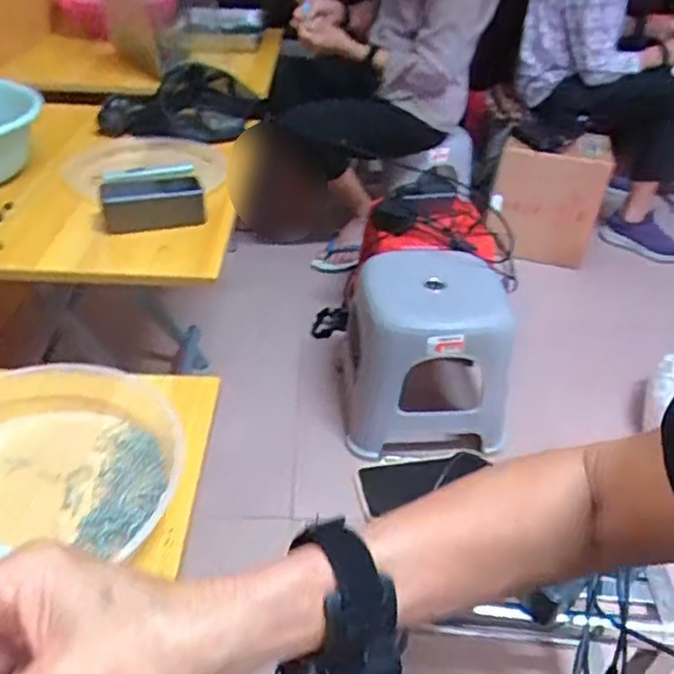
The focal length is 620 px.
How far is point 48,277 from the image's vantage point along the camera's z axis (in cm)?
74.2

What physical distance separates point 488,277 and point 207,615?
100.3 centimetres

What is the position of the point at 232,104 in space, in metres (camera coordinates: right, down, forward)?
(-0.198, -0.443, 1.170)

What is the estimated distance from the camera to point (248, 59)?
1.49 meters

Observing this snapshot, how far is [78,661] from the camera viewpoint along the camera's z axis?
0.708 feet

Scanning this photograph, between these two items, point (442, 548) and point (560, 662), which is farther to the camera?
point (560, 662)

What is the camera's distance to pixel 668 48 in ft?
5.72

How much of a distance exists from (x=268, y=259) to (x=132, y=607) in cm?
152.9

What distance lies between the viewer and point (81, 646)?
21.8 centimetres

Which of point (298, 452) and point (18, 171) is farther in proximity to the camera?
point (298, 452)

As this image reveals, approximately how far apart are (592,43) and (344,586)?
1894 mm

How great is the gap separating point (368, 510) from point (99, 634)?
0.49 metres

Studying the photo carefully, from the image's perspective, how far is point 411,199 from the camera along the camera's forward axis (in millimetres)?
1420

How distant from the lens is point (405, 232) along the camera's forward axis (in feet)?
4.33

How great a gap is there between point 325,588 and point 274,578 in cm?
2.2

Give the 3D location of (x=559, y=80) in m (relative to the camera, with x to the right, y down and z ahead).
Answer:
(0.652, -0.753, 1.808)

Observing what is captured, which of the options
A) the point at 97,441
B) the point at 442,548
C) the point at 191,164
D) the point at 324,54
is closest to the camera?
the point at 442,548

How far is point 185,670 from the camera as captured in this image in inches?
8.88

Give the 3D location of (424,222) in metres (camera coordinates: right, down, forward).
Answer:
(0.185, -0.242, 1.304)

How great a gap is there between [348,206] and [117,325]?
27.17 inches

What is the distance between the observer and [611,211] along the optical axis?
191.4 cm

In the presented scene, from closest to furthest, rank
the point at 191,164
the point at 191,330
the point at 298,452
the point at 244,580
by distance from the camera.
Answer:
the point at 244,580
the point at 191,164
the point at 298,452
the point at 191,330

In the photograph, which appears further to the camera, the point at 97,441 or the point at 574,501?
the point at 97,441
